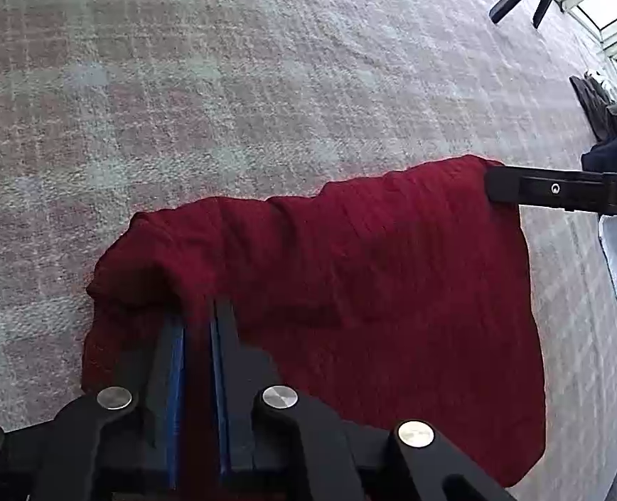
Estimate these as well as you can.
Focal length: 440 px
The spot at pixel (455,406) — depth? 17.5 cm
How far into the scene is the spot at pixel (51,32), counting from the camera? 11.5 cm
Find the distance between the spot at pixel (466,248) and the spot at pixel (51,32). 19.5 cm
need distance the spot at pixel (342,247) to the spot at pixel (175,200) 5.9 cm
So how far away from us is the spot at pixel (342,247) in this picture? 15.1 cm
Where along the depth axis is the spot at pixel (466,248), counting from the camera? 19.6 cm
How far off is the spot at pixel (124,443) from whoever took this picture? 6.5 cm
